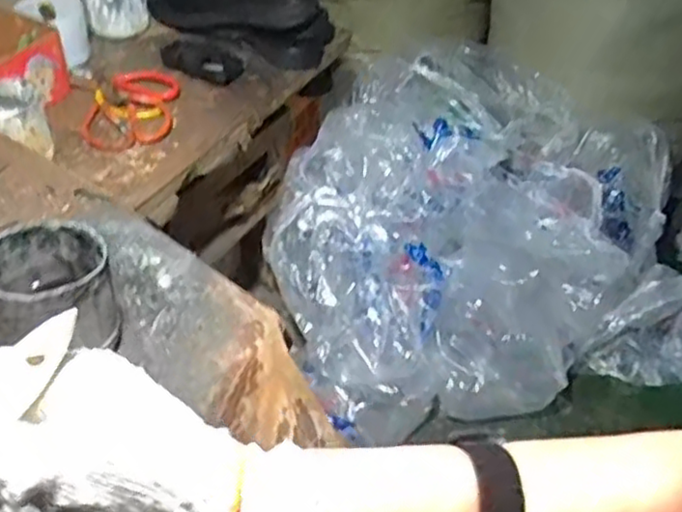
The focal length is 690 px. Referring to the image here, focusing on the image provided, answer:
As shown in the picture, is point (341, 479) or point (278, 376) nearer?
point (341, 479)

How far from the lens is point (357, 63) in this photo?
4.620 ft

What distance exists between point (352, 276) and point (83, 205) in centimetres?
53.3

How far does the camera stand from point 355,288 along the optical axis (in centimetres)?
113.7

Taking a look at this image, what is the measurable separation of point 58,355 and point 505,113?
1123 millimetres

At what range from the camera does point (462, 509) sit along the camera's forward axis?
0.992 feet

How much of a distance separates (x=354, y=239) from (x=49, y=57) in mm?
519

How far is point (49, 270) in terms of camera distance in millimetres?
541

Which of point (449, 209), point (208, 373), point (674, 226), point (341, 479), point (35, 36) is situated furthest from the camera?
point (674, 226)

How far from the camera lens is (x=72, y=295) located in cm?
46.1

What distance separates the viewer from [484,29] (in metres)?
1.55

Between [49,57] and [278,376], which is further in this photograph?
[49,57]

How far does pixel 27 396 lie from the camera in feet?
0.88

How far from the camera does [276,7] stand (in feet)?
3.40

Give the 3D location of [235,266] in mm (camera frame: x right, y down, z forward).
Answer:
(-205, 19, 1323)

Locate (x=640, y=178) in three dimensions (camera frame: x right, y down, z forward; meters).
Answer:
(0.558, -0.145, 1.296)

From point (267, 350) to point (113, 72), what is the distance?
22.18 inches

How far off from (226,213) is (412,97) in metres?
0.43

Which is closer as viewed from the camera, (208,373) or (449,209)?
(208,373)

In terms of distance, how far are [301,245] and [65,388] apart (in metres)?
0.85

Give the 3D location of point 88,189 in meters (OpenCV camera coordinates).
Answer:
(-0.263, -0.069, 0.702)

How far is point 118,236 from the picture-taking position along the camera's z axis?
635mm

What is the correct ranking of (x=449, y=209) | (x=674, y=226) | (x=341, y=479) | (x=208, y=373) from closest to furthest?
(x=341, y=479) → (x=208, y=373) → (x=449, y=209) → (x=674, y=226)
